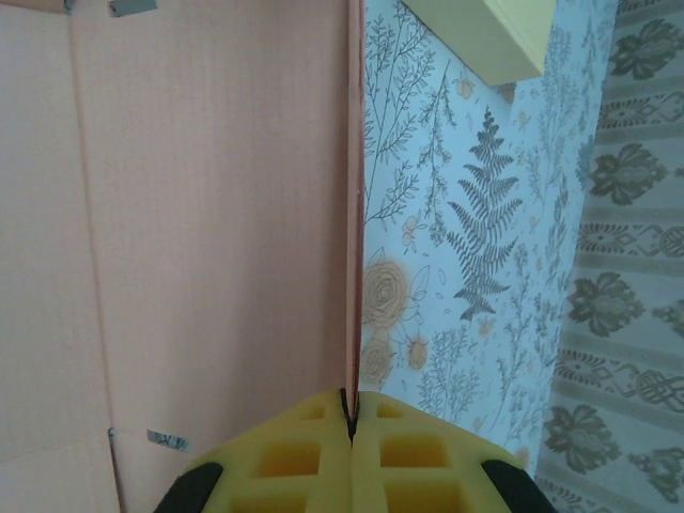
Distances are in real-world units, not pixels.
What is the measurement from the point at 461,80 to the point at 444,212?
0.090 metres

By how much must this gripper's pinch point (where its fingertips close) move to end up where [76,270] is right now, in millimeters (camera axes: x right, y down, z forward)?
(-96, -30, 53)

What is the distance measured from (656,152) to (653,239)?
93 millimetres

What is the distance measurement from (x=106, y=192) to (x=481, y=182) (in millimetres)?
249

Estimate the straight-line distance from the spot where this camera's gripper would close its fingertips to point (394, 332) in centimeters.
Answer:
17.3

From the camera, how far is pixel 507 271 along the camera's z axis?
1.133 ft

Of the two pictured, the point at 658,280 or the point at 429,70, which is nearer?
the point at 429,70

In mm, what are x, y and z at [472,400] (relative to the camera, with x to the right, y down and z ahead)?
(101, 114, 329)

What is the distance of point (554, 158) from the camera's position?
14.99 inches

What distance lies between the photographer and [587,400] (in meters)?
0.431

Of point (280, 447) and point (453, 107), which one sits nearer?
point (280, 447)

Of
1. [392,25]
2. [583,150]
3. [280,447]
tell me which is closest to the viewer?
[280,447]

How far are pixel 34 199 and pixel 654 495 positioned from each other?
51.3cm

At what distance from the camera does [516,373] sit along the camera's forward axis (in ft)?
1.224

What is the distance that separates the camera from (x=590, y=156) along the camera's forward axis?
43.4 centimetres

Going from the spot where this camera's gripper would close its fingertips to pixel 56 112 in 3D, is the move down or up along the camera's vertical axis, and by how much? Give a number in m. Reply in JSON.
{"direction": "up", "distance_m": 0.083}

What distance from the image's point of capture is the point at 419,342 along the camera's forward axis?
0.917ft

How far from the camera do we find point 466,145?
293mm

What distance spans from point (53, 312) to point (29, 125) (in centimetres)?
6.3

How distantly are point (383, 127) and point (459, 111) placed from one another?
0.075 m

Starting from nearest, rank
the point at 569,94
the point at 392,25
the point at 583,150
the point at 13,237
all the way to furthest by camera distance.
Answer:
the point at 13,237
the point at 392,25
the point at 569,94
the point at 583,150

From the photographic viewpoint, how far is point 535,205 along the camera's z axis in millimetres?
366

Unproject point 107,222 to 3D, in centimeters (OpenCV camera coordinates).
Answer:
(-8.4, -1.2, 14.6)

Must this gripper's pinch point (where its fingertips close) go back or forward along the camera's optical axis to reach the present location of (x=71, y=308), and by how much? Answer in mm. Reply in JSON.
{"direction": "forward", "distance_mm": 54}

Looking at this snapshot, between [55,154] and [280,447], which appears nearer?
[280,447]

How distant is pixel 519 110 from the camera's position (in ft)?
1.101

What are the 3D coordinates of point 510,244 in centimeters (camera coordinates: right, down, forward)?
(13.6, -1.0, 34.4)
